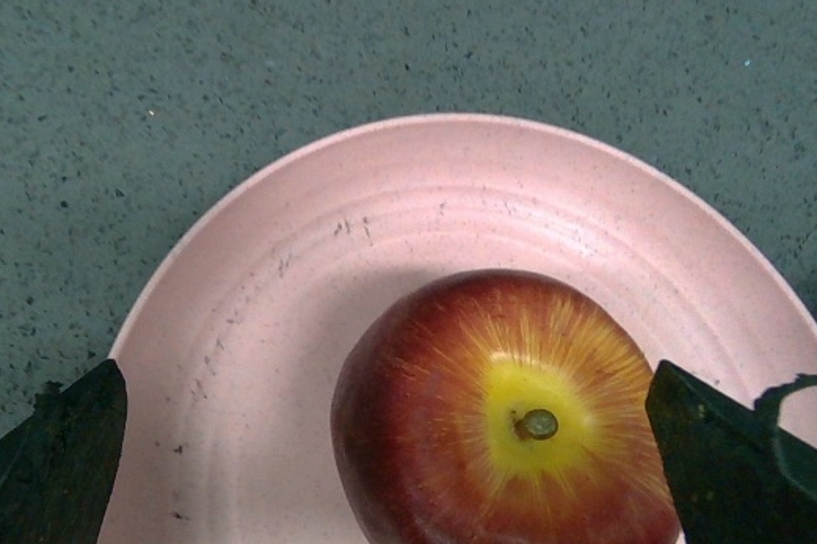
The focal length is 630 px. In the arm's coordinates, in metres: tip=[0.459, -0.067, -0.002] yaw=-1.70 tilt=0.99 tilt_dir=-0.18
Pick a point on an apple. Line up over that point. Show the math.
Apple: at (496, 449)
Where the gripper would land: (355, 426)
Error right in the image ≈ 0.026 m
Error up in the image ≈ -0.006 m
Image right, in the arm's axes = (cos(yaw), sin(yaw)) = (cos(-1.70), sin(-1.70)) = (-0.129, -0.992)
Image up, in the arm's axes = (-sin(yaw), cos(yaw)) = (0.992, -0.129)
Move = error right × image right + error up × image up = 0.026 × (-0.129, -0.992) + (-0.006) × (0.992, -0.129) = (-0.009, -0.025) m
Target = tip + move = (0.459, -0.067) + (-0.009, -0.025) = (0.450, -0.092) m
Distance to move = √((-0.009)² + (-0.025)²) = 0.027 m
Lined up before moving (within 0.02 m)? 0.027 ≥ 0.02, so no
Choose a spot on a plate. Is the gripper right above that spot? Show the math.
Plate: at (231, 538)
Where the gripper would land: (355, 426)
Error right in the image ≈ -0.027 m
Error up in the image ≈ -0.020 m
Image right, in the arm's axes = (cos(yaw), sin(yaw)) = (cos(-1.70), sin(-1.70)) = (-0.129, -0.992)
Image up, in the arm's axes = (-sin(yaw), cos(yaw)) = (0.992, -0.129)
Move = error right × image right + error up × image up = -0.027 × (-0.129, -0.992) + (-0.020) × (0.992, -0.129) = (-0.016, 0.029) m
Target = tip + move = (0.459, -0.067) + (-0.016, 0.029) = (0.443, -0.038) m
Distance to move = √((-0.016)² + 0.029²) = 0.033 m
Lined up (within 0.02 m)? 0.033 ≥ 0.02, so no
